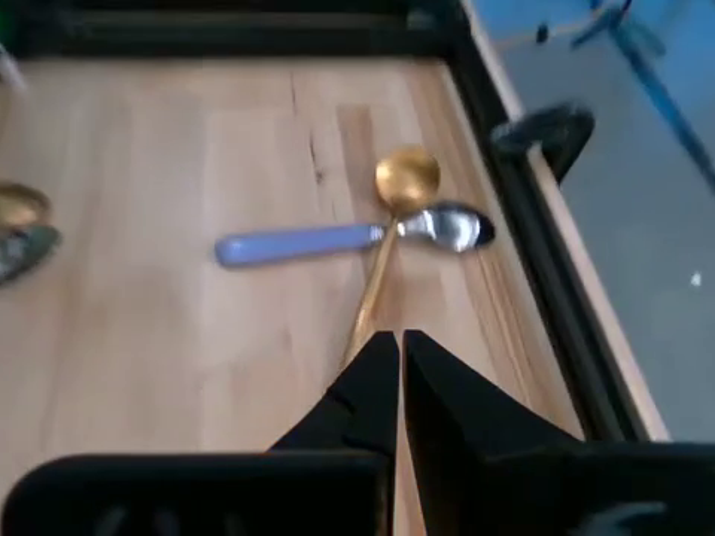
**Give me the depth of the purple-handled spoon @ x=346, y=240.**
280 mm

**Find the distance between point x=522, y=188 and the slim all-gold spoon @ x=407, y=177.**
75 mm

**distance camera the slim all-gold spoon @ x=407, y=177**
293 mm

**Could you estimate how far point x=589, y=197 is from the camera?**
1542 mm

**Checking: how far is point x=513, y=335 from the purple-handled spoon @ x=346, y=240?**
107 mm

